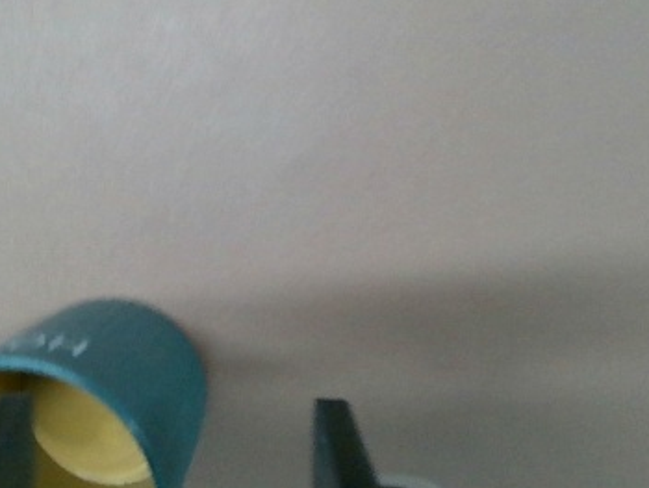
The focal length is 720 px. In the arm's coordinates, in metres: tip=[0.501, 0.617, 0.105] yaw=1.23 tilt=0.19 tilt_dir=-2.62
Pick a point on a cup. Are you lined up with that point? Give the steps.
Cup: at (114, 373)
Where the gripper would land: (238, 326)
Error right in the image ≈ -0.028 m
Error up in the image ≈ 0.001 m
Image right, in the arm's axes = (cos(yaw), sin(yaw)) = (cos(1.23), sin(1.23)) = (0.334, 0.942)
Image up, in the arm's axes = (-sin(yaw), cos(yaw)) = (-0.942, 0.334)
Move = error right × image right + error up × image up = -0.028 × (0.334, 0.942) + 0.001 × (-0.942, 0.334) = (-0.010, -0.026) m
Goal = tip + move = (0.501, 0.617) + (-0.010, -0.026) = (0.491, 0.591) m
Length of the move = √((-0.010)² + (-0.026)²) = 0.028 m
Lined up (within 0.02 m)? 0.028 ≥ 0.02, so no
